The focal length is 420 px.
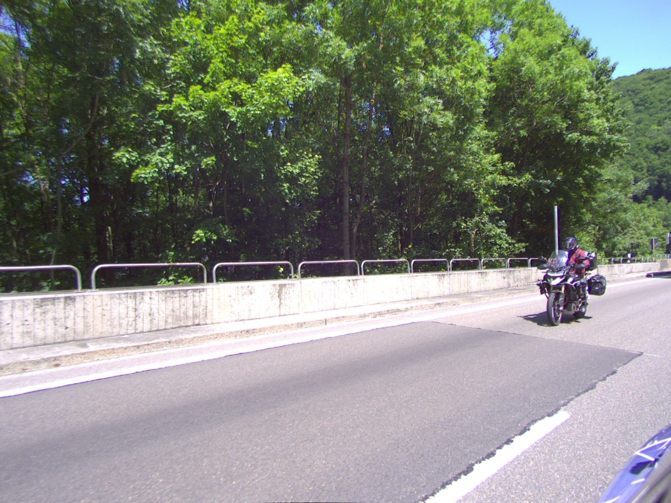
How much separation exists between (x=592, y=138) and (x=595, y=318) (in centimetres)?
1840

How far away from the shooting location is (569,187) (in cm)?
3228

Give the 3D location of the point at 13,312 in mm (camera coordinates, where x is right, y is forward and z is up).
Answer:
(-4393, 5463, -808)

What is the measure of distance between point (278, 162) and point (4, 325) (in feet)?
29.5

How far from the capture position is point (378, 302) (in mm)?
10827

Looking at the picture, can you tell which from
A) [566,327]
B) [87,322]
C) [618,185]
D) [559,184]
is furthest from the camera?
[618,185]

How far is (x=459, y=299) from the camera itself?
1224 centimetres

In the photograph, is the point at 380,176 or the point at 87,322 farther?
the point at 380,176

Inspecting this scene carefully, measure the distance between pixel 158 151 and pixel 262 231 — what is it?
16.4ft

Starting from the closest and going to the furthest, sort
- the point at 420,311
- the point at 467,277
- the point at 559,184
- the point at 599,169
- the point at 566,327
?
the point at 566,327
the point at 420,311
the point at 467,277
the point at 559,184
the point at 599,169

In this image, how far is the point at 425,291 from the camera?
12.3 m

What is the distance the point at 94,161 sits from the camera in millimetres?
15670

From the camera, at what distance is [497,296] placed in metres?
13.9

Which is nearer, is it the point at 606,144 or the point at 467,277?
the point at 467,277

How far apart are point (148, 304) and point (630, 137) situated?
3164 centimetres

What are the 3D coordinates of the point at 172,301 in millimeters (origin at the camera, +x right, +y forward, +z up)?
(-2811, 7053, -831)

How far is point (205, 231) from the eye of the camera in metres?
12.1

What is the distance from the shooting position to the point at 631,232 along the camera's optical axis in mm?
51861

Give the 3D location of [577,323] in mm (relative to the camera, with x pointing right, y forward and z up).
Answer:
(4966, 8845, -1417)

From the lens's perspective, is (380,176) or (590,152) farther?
(590,152)

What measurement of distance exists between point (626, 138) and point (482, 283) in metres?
20.9

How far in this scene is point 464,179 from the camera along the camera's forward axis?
2150cm

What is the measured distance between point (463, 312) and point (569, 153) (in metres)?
21.8
